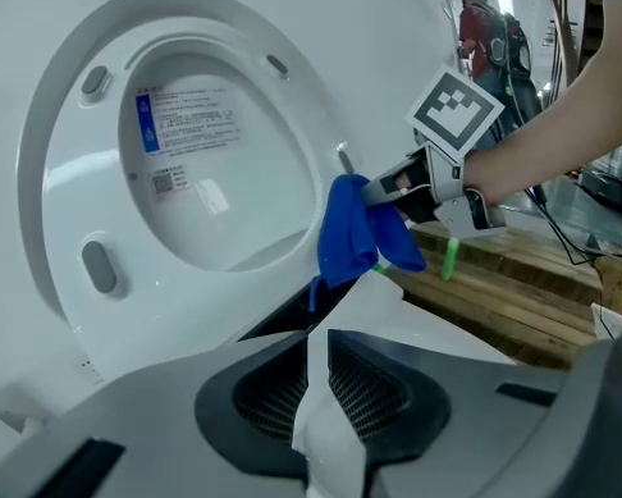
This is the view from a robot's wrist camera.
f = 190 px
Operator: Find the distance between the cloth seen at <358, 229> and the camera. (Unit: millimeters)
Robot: The cloth seen at <358, 229> sits about 229 mm away.
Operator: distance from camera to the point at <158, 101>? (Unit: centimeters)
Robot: Depth: 17.0 cm.
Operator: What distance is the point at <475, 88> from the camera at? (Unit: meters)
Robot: About 0.096 m from the camera.
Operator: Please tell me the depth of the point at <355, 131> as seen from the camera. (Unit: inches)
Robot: 19.9 in or so.
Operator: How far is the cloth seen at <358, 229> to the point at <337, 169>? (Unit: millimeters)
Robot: Around 98 mm, point to point.
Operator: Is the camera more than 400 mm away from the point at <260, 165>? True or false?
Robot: False
